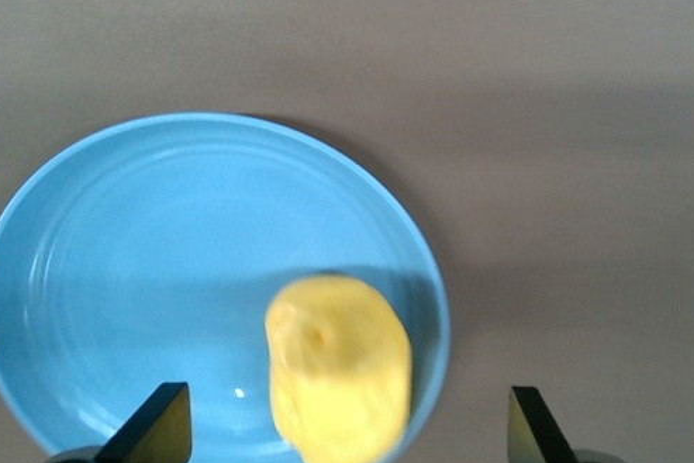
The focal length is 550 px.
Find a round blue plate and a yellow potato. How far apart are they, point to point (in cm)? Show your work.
Round blue plate: at (121, 269), depth ≈ 24.8 cm
Yellow potato: at (341, 375), depth ≈ 21.5 cm
Offset across the image ≈ 11.0 cm
Depth offset = 24.8 − 21.5 = 3.3 cm
Distance = √(offset across the image² + depth offset²) = √(11.0² + 3.3²) = 11.5 cm
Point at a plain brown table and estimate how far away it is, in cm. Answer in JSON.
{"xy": [613, 72], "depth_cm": 23.6}
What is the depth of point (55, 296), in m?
0.246
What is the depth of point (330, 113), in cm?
23.5
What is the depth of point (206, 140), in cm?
22.9
